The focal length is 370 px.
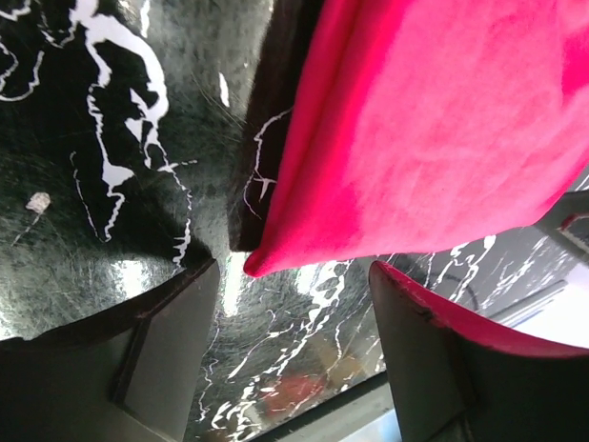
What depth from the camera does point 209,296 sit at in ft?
0.491

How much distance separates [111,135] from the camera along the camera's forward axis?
99 millimetres

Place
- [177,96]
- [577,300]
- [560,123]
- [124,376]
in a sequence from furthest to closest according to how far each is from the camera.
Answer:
1. [577,300]
2. [560,123]
3. [177,96]
4. [124,376]

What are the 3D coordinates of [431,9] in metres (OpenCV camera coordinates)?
(0.037, -0.058, 0.100)

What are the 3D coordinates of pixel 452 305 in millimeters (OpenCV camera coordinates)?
(43, 23, 100)

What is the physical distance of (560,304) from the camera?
2.281ft

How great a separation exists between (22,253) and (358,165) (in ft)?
0.344

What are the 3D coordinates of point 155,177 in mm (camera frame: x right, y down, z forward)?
(-42, -13, 114)

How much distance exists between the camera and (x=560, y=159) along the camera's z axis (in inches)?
7.69

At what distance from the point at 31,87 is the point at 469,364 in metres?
0.110

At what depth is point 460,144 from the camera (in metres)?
0.151

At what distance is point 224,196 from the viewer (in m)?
0.132

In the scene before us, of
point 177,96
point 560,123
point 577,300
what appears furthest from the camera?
point 577,300

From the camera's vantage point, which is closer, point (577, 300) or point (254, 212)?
point (254, 212)

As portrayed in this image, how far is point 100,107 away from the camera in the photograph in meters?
0.093

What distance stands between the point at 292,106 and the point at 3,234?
0.092 m

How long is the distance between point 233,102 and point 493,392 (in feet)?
0.315

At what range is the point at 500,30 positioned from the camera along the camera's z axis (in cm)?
12.3

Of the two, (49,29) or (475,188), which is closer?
(49,29)

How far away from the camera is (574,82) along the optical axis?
0.518ft

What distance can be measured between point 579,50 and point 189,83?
0.158 metres

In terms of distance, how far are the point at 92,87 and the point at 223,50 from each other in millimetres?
34

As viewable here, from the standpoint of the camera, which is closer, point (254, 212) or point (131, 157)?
point (131, 157)
